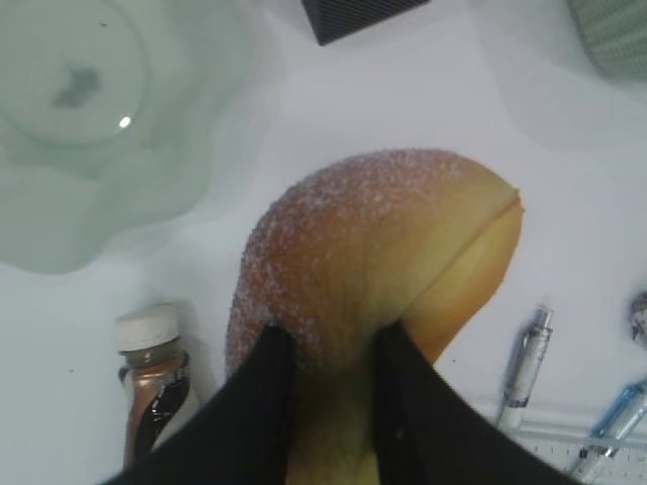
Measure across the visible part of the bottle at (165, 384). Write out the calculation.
Actual size ~ 3.3 cm
Opposite edges: (125, 387), (190, 383)
Apparent size = sqrt((190 - 125)**2 + (387 - 383)**2) = 65 px
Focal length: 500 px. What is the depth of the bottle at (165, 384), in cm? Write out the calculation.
Distance from the camera = focal length * actual size / apparent size = 500 * 3.3 / 65 = 25.4 cm
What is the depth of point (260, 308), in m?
0.113
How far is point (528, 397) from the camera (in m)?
0.307
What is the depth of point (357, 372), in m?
0.105
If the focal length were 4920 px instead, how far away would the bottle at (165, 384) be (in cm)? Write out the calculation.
Distance from the camera = focal length * actual size / apparent size = 4920 * 3.3 / 65 = 249.8 cm
